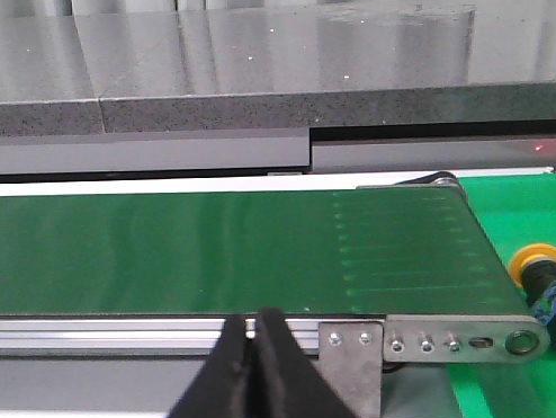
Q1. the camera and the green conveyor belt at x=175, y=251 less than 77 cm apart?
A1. yep

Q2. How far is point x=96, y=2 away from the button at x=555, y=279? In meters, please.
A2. approximately 0.962 m

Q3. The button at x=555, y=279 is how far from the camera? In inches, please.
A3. approximately 14.2 in

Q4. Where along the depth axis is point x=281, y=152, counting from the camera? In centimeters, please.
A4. approximately 60.0 cm

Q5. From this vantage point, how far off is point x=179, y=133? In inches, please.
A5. approximately 23.6 in

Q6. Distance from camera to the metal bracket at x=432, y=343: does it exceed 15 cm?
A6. yep

